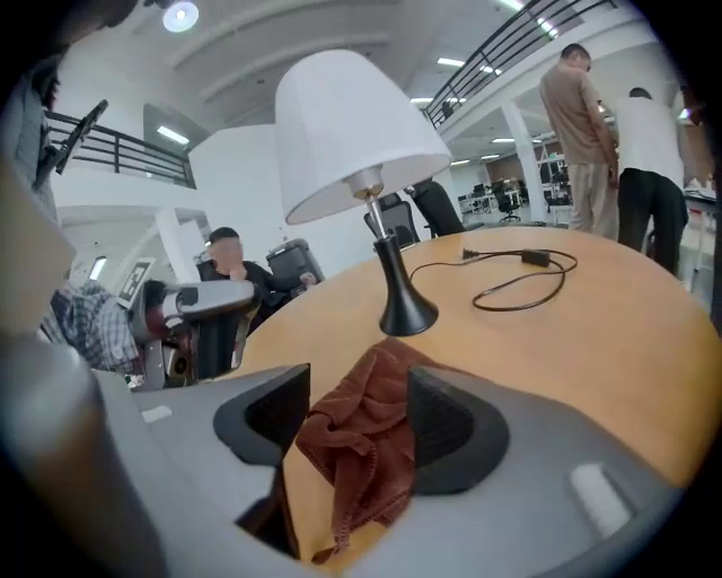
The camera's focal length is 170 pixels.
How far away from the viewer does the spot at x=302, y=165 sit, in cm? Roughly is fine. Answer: 12 centimeters
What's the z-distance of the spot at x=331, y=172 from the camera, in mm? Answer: 108 millimeters
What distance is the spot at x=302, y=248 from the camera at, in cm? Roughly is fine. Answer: 210 centimeters
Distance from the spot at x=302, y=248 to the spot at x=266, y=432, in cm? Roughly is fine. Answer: 222 centimeters
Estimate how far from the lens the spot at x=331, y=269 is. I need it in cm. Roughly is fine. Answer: 257 centimeters
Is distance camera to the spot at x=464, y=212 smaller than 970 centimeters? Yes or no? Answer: Yes
